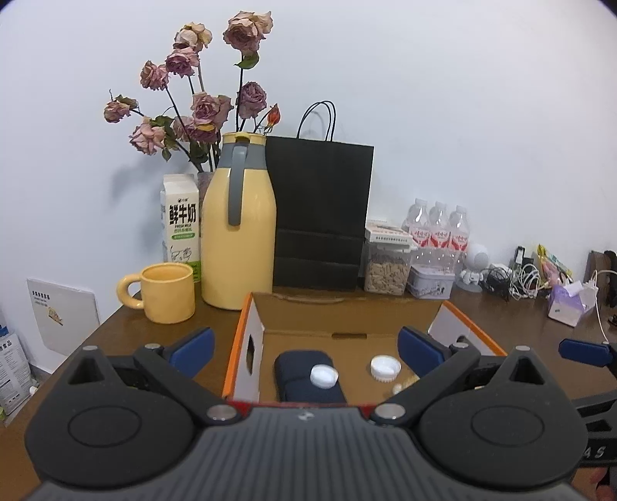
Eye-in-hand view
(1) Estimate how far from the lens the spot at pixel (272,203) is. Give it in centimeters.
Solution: About 51 cm.
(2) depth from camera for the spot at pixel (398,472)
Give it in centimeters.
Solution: Close to 4 cm.
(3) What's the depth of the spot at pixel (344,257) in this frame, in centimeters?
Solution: 63 cm.
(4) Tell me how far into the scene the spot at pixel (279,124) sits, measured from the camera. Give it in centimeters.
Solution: Its depth is about 65 cm.
